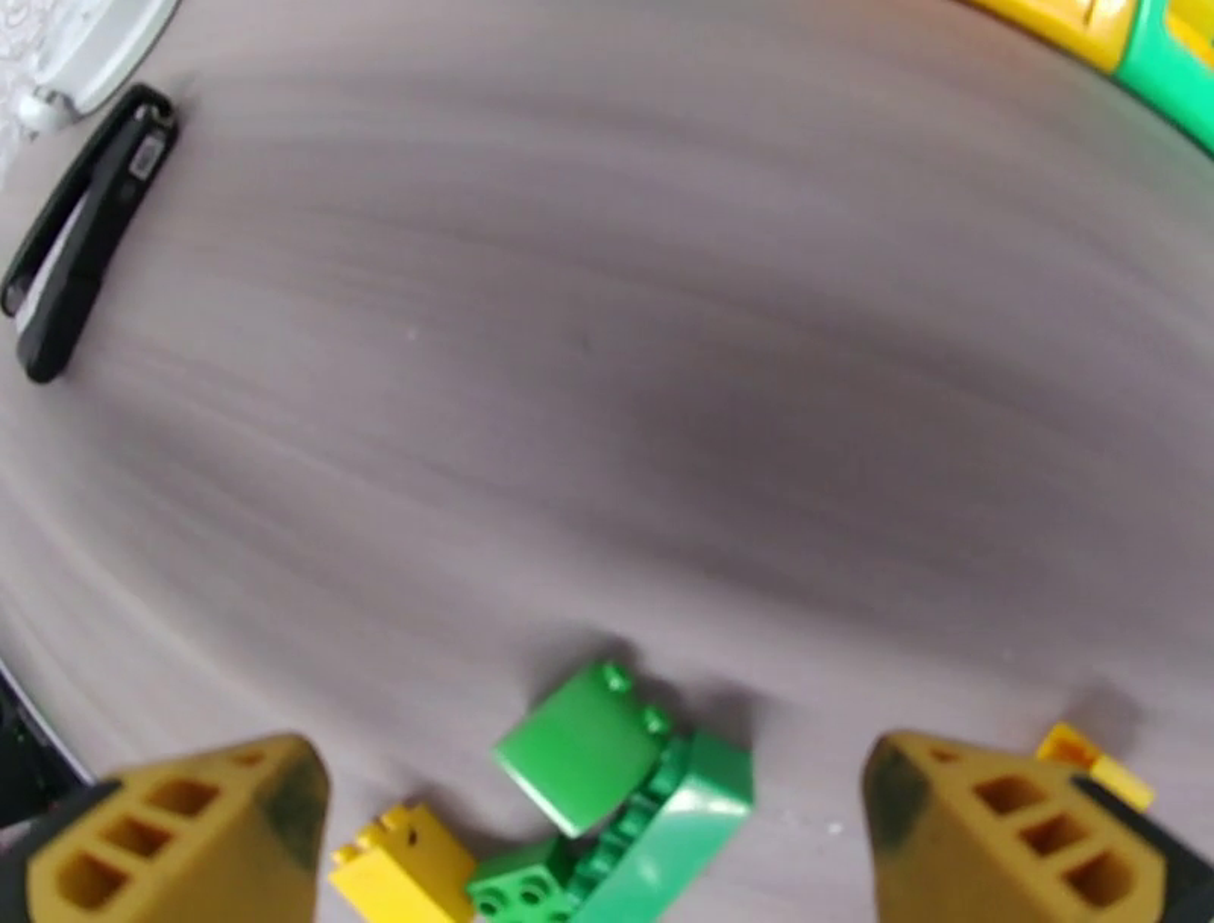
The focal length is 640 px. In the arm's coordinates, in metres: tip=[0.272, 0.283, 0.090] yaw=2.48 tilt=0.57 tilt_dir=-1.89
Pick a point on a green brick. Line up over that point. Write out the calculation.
Green brick: pixel (578, 755)
Where the gripper would land: (672, 659)
Gap right in the picture ≈ -0.020 m
Gap up in the picture ≈ -0.020 m
Picture right, in the arm's axes = (cos(yaw), sin(yaw)) = (cos(2.48), sin(2.48)) = (-0.789, 0.614)
Picture up, in the arm's axes = (-sin(yaw), cos(yaw)) = (-0.614, -0.789)
Move = gap right * picture right + gap up * picture up = -0.020 * (-0.789, 0.614) + (-0.020) * (-0.614, -0.789) = (0.028, 0.004) m
New position = tip + move = (0.272, 0.283) + (0.028, 0.004) = (0.300, 0.287) m
Distance to move = sqrt(0.028^2 + 0.004^2) = 0.028 m
Lined up before the move (within 0.02 m)? 0.028 >= 0.02, so no
